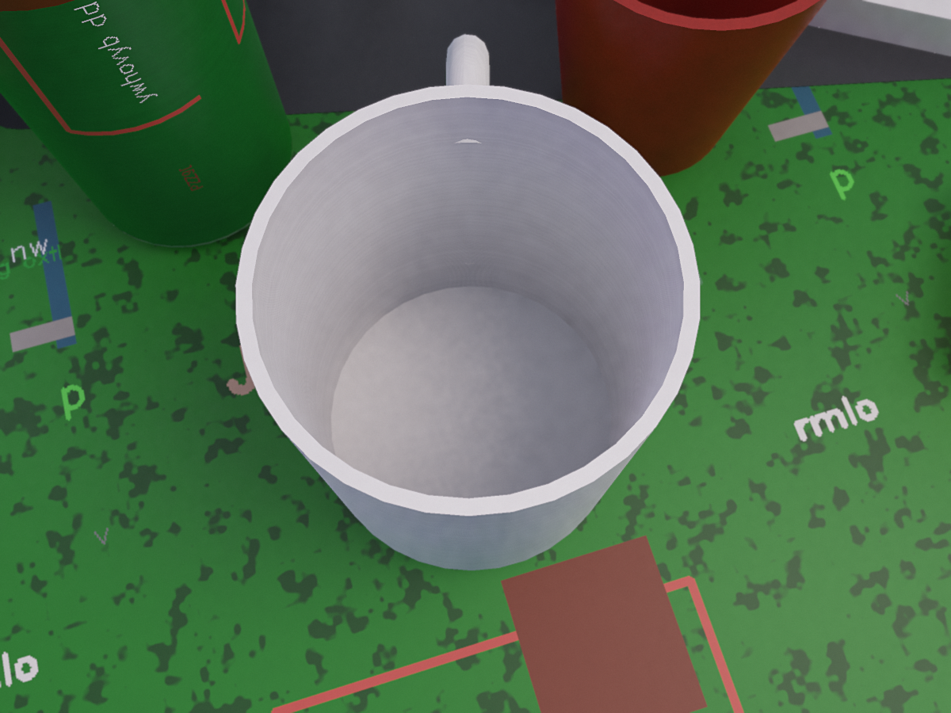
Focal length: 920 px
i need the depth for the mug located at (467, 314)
Around 11 inches.
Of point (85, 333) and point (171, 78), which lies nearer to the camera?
Point (171, 78).
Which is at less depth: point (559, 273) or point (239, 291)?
Point (239, 291).
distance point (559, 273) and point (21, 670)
Around 7 inches.
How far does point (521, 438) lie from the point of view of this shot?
Around 10 inches.
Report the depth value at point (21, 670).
Around 10 inches.
